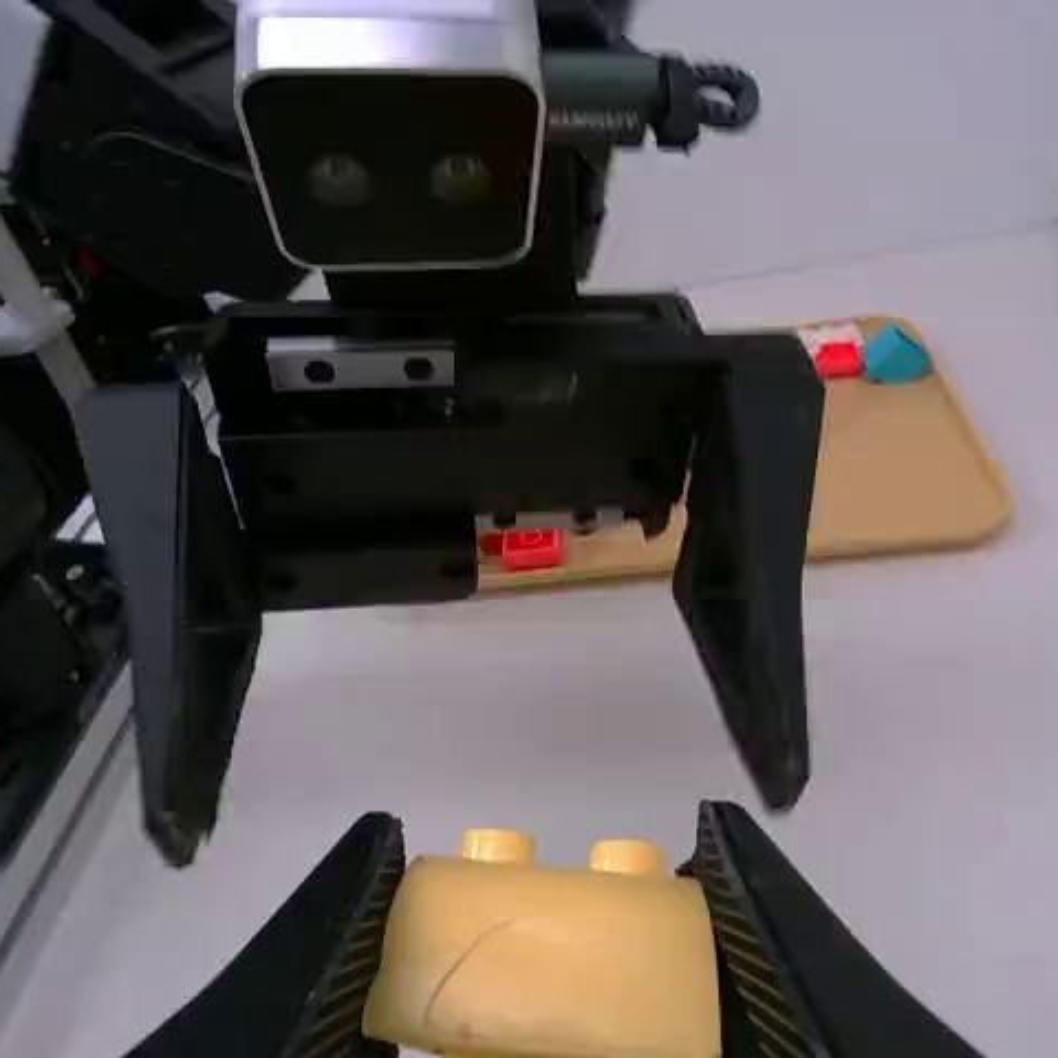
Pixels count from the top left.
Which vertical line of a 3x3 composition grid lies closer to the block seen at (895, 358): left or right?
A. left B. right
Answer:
B
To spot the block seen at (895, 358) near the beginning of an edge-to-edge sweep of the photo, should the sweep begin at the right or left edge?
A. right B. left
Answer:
A
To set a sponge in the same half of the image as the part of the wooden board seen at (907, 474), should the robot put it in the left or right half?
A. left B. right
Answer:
B
